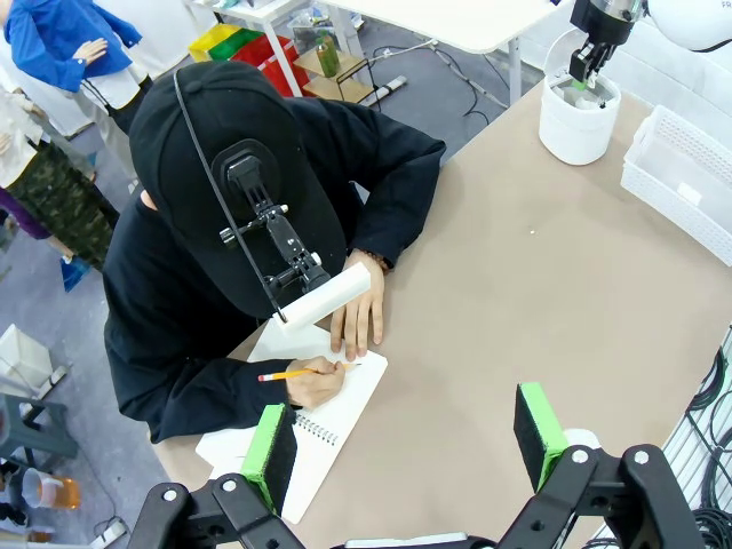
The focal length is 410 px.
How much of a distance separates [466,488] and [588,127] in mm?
591

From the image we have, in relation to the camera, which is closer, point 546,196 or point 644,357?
point 644,357

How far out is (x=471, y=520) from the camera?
475 millimetres

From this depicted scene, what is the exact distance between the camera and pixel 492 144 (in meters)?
0.744

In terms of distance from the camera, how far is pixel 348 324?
0.607 meters

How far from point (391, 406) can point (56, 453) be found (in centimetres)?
185.3

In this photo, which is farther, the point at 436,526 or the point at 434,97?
the point at 434,97

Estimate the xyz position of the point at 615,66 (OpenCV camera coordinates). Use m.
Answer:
(1.183, -1.003, 1.517)

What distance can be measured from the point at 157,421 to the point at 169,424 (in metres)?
0.037

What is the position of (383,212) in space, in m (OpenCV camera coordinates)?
(0.030, -0.108, 0.655)

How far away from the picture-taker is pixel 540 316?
58.1 cm

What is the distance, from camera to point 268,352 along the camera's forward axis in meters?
0.647

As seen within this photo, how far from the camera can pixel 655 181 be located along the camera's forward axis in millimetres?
555

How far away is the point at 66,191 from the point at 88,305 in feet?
2.608

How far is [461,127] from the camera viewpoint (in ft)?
6.506

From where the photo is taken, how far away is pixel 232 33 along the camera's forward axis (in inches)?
83.79

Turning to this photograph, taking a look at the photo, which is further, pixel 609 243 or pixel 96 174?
pixel 96 174
